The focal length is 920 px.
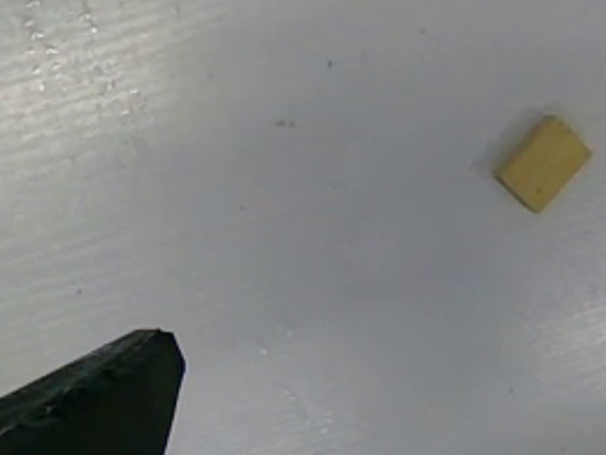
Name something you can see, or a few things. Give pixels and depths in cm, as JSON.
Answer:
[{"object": "tan block", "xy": [544, 159], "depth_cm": 34.1}]

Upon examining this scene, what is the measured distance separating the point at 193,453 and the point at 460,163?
15.1cm

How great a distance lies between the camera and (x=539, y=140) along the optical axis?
0.340 m

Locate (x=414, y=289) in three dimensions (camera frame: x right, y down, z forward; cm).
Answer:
(4.4, 2.4, 35.4)

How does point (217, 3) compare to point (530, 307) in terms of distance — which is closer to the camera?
point (217, 3)

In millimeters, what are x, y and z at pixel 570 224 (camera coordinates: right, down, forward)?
(107, -1, 356)

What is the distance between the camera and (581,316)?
1.192 ft

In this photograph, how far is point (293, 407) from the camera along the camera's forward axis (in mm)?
357

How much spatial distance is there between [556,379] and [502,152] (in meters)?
0.098

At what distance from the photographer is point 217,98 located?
336 millimetres

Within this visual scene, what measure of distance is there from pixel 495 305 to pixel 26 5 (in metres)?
0.201

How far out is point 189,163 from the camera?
339mm

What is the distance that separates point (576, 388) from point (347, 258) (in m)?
0.113

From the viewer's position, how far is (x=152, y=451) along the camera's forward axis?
147 millimetres

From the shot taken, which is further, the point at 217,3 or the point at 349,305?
the point at 349,305

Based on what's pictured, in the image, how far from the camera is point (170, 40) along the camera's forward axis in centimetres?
33.1

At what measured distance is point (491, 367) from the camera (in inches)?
14.28
